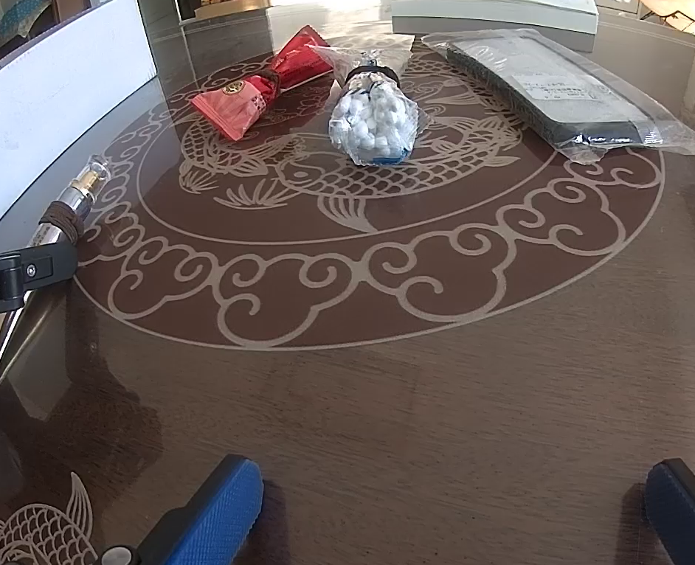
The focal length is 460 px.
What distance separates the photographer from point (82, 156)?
0.312m

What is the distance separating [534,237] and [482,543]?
4.51 inches

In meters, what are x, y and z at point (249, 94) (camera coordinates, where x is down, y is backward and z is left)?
(-0.111, -0.252, 0.062)

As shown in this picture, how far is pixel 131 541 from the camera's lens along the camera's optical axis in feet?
0.363

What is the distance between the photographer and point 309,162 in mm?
224

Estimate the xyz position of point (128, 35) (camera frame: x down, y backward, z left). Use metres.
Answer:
(-0.241, -0.362, 0.227)

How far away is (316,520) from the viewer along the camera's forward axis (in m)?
0.108

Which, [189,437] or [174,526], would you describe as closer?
[174,526]

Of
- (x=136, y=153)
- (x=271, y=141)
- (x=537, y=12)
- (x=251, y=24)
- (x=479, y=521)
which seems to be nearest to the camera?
(x=479, y=521)

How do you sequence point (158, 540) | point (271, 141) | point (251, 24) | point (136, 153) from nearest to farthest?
point (158, 540) → point (271, 141) → point (136, 153) → point (251, 24)

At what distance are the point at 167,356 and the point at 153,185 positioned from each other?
12.8 centimetres

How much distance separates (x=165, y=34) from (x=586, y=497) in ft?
2.531

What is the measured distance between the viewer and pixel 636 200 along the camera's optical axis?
0.563ft

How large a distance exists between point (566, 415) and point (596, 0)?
2851 mm

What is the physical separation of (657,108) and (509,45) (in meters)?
0.132

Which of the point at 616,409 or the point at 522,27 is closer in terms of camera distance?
the point at 616,409

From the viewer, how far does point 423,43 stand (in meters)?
0.338

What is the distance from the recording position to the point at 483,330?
0.456ft

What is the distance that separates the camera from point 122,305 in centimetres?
17.9

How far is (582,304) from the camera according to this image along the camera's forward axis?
0.138 m

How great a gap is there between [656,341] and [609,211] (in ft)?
0.225

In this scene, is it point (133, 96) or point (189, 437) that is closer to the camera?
point (189, 437)

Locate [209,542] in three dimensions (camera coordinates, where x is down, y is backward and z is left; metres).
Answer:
(0.053, -0.083, 0.032)
